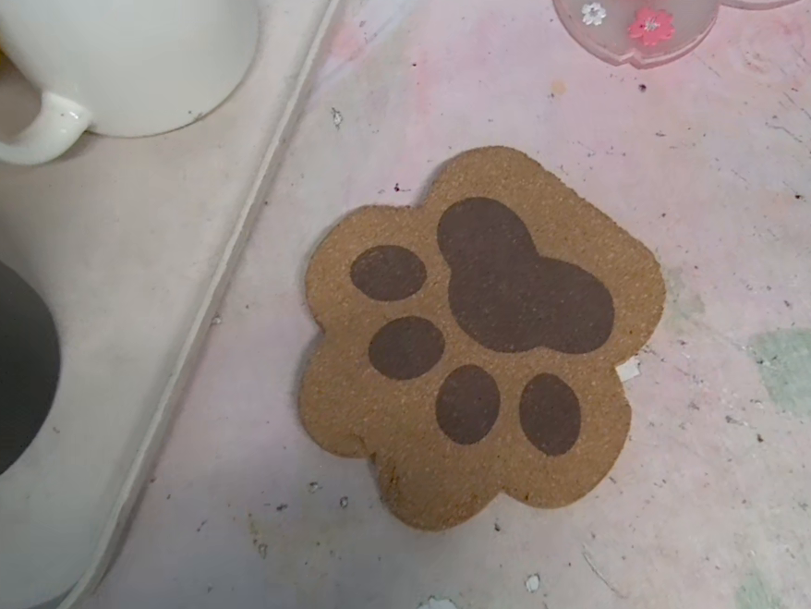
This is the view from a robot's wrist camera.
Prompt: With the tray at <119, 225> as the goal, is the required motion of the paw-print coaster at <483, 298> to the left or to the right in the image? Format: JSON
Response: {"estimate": "left"}

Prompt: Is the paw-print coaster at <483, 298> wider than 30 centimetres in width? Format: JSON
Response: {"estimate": false}

